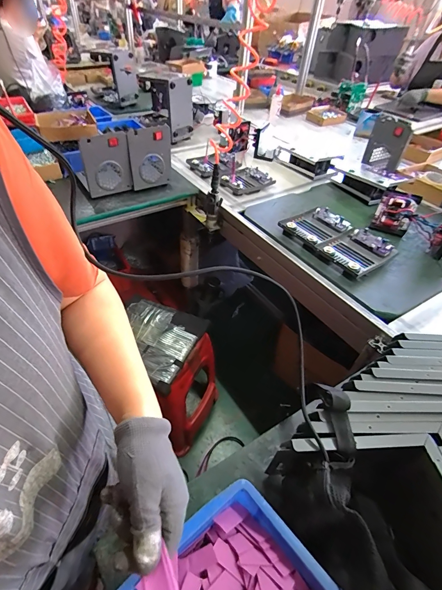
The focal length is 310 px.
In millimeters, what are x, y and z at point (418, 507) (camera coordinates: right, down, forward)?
(272, 296, 416)

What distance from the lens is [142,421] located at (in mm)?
275

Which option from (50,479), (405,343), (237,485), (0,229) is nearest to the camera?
(0,229)

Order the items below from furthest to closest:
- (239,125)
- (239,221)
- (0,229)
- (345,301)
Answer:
(239,125) → (239,221) → (345,301) → (0,229)

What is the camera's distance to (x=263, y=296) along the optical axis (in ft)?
5.456

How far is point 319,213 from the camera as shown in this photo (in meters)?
1.015

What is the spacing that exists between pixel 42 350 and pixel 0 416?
0.181 ft

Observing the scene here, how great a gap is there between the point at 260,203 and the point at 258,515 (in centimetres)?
96.0

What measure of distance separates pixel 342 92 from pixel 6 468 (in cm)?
221.5

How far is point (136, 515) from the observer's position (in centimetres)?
23.2

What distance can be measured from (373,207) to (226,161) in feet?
1.909

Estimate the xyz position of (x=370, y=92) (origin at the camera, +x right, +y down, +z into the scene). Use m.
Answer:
(1.012, -1.363, 2.335)

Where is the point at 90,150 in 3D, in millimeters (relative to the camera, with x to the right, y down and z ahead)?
(-422, -454, 1007)

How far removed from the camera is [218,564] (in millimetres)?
339

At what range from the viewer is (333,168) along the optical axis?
1.330 m

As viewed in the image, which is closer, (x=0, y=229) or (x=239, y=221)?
(x=0, y=229)

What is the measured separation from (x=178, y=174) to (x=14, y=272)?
113.6 cm

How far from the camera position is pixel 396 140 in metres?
1.236

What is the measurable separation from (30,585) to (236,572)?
23.1 cm

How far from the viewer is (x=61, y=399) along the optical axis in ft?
0.875

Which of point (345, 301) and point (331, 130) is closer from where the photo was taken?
point (345, 301)

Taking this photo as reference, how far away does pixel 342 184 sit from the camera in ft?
3.917
